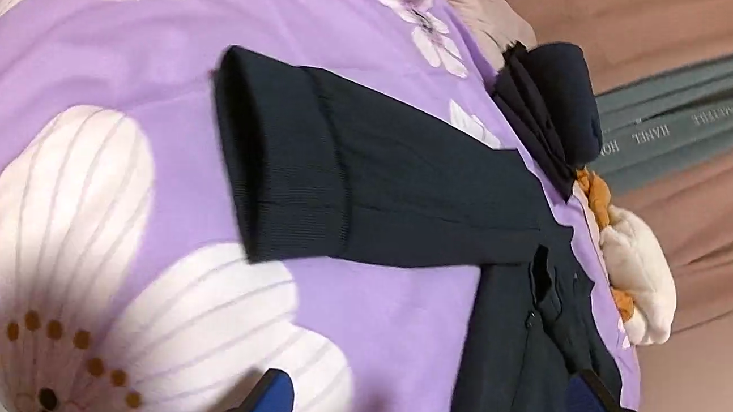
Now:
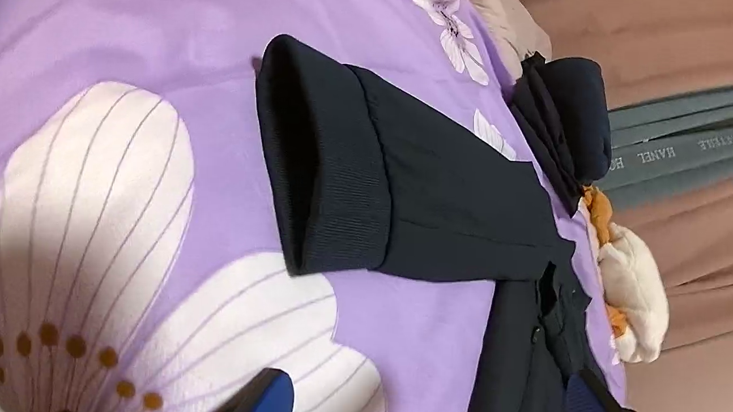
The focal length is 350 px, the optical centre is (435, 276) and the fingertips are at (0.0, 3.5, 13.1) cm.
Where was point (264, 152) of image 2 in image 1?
[223, 153]
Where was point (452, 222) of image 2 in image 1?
[422, 207]
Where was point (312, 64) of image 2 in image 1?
[259, 69]
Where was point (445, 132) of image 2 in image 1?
[413, 123]
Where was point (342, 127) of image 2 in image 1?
[293, 122]
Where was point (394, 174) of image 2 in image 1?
[350, 164]
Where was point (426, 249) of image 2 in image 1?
[393, 235]
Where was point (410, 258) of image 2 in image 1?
[375, 244]
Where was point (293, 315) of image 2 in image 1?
[251, 299]
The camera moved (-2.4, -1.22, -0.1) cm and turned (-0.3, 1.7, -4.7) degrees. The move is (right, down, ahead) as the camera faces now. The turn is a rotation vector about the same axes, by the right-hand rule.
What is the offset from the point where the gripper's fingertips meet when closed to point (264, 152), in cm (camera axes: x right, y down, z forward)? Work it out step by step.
In image 1: (223, 153)
Lens distortion: too large to triangulate
Depth ~ 12.9 cm
Right of the camera ~ -7.3 cm
Down from the camera ~ -5.3 cm
From the fingertips = (right, down, depth) - fingertips = (-7.3, -5.3, 12.9) - (0.0, 3.5, 13.1) = (-7.3, -8.8, -0.2) cm
Between the fingers? no
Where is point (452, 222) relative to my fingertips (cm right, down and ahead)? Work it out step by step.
In image 1: (422, 207)
Lens distortion: small
With the camera's turn undone = (422, 207) rotated by (0.3, -1.7, 4.7) degrees = (417, 204)
Disparity in x = 417 - 452 = -35 px
Pixels from centre = 417 - 435 = -18 px
Depth = (focal length * move right - pixels from centre * move ahead) / disparity = (350 * (-2.4) - (-18) * (-0.1)) / (-35) = (-840 - 1.8) / (-35) = -841.8 / (-35) = 24.1 cm
Right of the camera = (x - centre x) * depth / focal length = (452 - 435) * 24.1 / 350 = 1.2 cm
Down from the camera = (y - centre y) * depth / focal length = (222 - 276) * 24.1 / 350 = -3.7 cm
From the fingertips = (right, down, depth) - fingertips = (1.2, -3.7, 24.1) - (0.0, 3.5, 13.1) = (1.2, -7.2, 11.0) cm
Between the fingers? no
